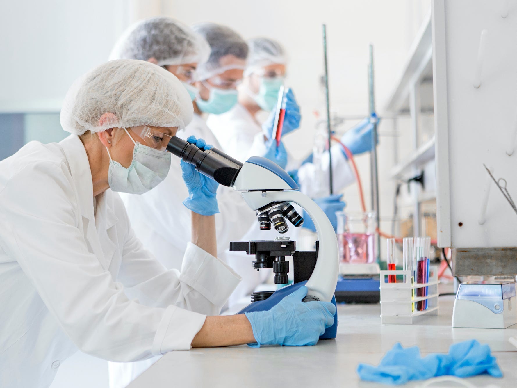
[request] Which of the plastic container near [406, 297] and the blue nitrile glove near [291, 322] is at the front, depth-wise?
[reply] the blue nitrile glove
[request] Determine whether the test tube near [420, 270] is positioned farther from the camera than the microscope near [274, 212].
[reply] yep
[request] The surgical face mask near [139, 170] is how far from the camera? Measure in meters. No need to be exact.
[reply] 1.4 m
